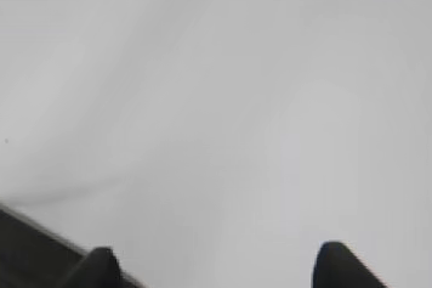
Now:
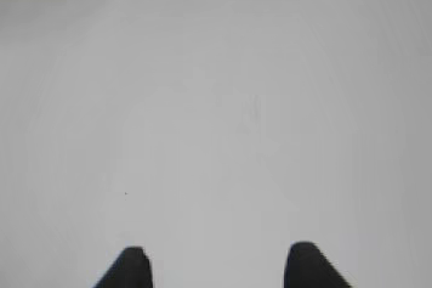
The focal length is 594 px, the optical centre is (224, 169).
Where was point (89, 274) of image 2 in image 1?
[211, 205]
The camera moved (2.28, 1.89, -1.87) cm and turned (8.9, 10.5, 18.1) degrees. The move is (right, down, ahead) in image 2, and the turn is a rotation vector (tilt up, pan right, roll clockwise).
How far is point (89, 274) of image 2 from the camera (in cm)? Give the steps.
Same point in image 1: (211, 205)
Lens distortion: small
Without the rotation = (211, 205) rotated by (-8.9, -10.5, -18.1) degrees = (128, 320)
Shift in y = 320 - 274 = 46 px
Pixels from centre = 320 - 169 = 151 px
Depth = (focal length * move down - pixels from centre * move ahead) / shift = (594 * 1.89 - 151 * (-1.87)) / 46 = (1122.66 - (-282.37)) / 46 = 1405.03 / 46 = 30.5 cm
